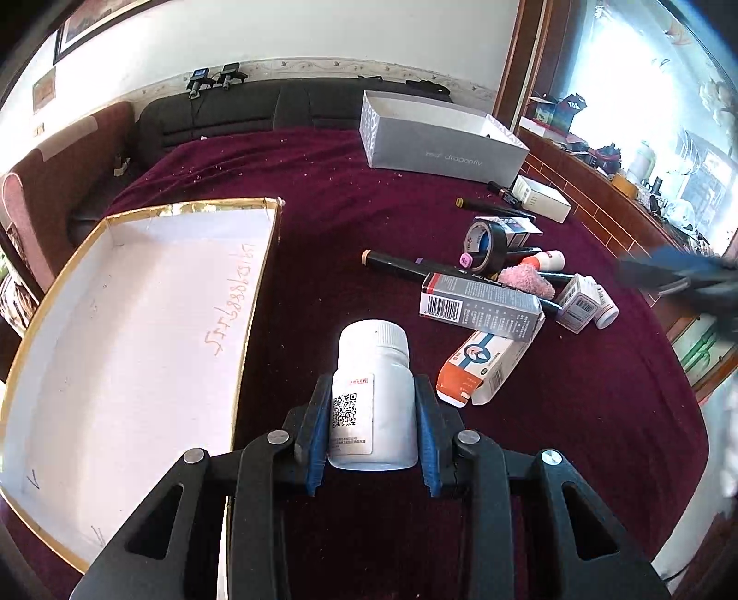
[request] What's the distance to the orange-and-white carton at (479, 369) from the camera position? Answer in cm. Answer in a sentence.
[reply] The orange-and-white carton at (479, 369) sits 17.4 cm from the camera.
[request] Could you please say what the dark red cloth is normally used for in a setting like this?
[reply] Covering a table
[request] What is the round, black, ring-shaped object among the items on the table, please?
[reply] A roll of tape
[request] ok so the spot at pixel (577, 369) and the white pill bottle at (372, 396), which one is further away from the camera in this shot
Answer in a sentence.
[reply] Of the spot at pixel (577, 369) and the white pill bottle at (372, 396), the more remote from the camera is the spot at pixel (577, 369).
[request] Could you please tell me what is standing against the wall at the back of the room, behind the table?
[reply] It is a black sofa.
